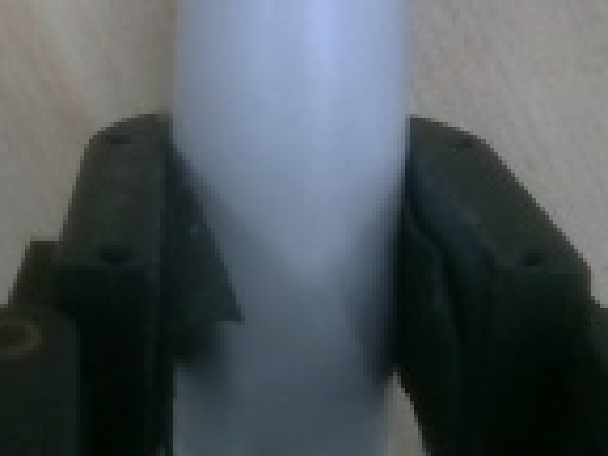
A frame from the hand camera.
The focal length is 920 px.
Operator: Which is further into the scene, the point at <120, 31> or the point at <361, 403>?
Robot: the point at <120, 31>
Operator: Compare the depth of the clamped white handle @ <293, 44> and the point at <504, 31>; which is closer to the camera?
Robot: the clamped white handle @ <293, 44>
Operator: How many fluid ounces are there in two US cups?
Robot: There are 16 US fluid ounces in two US cups.
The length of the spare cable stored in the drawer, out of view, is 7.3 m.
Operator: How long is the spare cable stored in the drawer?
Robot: The spare cable in the drawer is 7.3 m long.
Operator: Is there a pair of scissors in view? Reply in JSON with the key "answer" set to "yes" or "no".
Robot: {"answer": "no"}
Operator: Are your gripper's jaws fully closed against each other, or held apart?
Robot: The jaws are held apart, with an object between them.
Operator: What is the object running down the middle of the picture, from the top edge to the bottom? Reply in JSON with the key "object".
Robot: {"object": "smooth whitish cylindrical object"}
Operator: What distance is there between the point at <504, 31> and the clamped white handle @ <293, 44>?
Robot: ~2 inches
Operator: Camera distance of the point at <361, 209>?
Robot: ~3 inches
